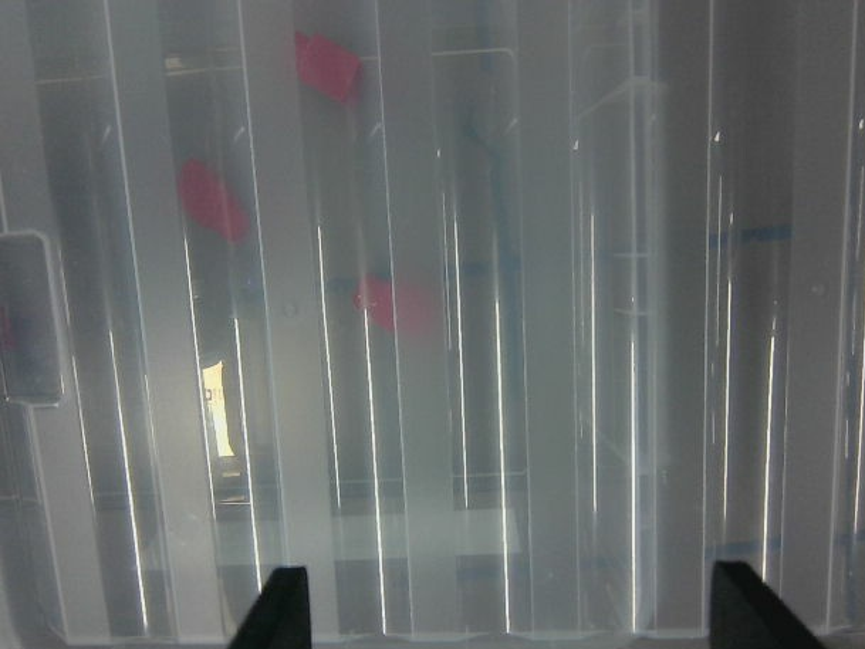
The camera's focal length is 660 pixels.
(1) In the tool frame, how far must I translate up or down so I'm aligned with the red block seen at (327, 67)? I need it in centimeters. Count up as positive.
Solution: 17.0
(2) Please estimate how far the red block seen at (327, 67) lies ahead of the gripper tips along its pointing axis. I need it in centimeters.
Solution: 15.6
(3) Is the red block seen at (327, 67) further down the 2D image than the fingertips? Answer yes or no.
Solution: No
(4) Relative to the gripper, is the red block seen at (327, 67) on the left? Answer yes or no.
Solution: Yes
